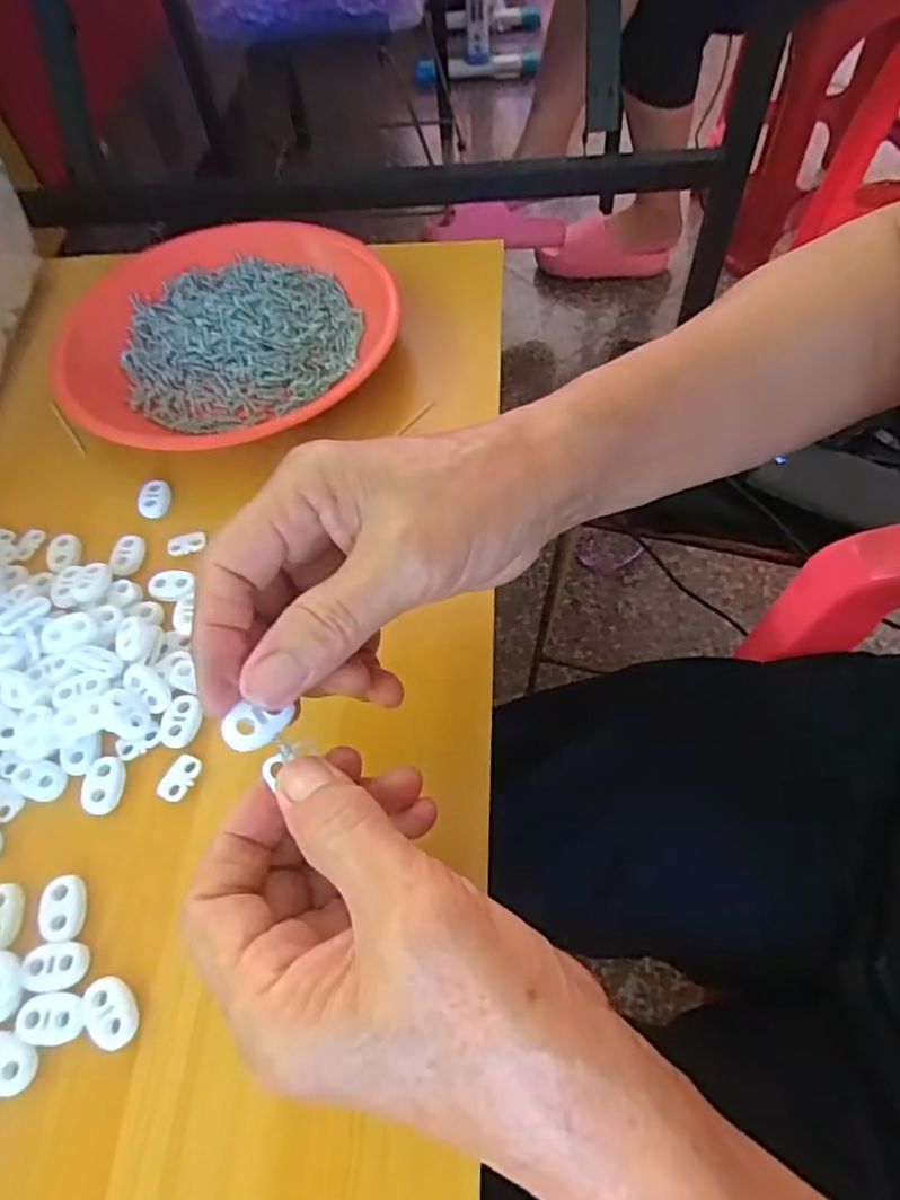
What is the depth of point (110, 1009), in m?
0.227
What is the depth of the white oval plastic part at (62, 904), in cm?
24.8
